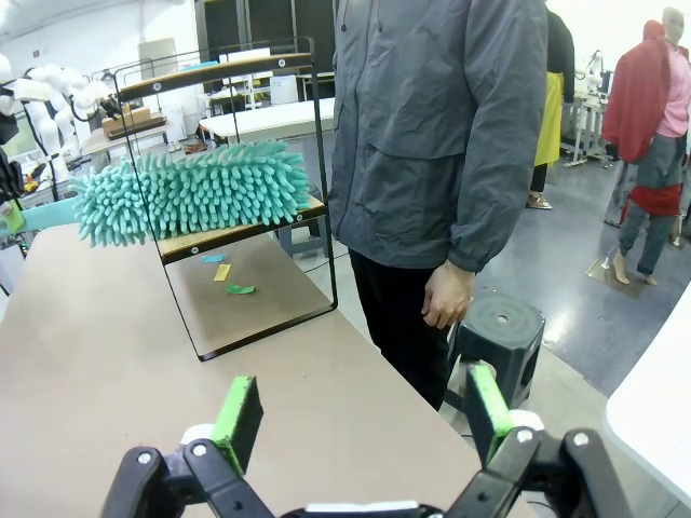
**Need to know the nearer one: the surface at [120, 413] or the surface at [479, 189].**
The surface at [120, 413].

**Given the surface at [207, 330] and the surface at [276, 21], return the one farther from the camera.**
The surface at [276, 21].

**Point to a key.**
No key visible.

